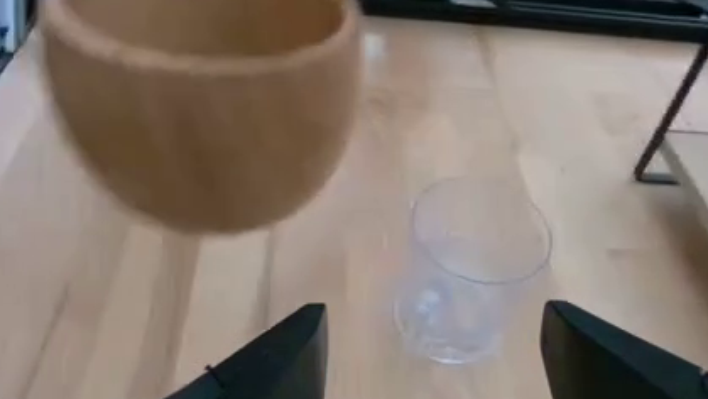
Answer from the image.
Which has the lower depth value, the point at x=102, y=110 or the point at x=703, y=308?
the point at x=102, y=110
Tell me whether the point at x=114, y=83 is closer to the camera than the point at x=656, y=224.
yes
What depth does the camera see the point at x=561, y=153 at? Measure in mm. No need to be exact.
approx. 451 mm
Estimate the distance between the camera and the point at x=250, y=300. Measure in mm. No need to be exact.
approx. 328 mm
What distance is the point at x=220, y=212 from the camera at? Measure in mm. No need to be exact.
approx. 170 mm
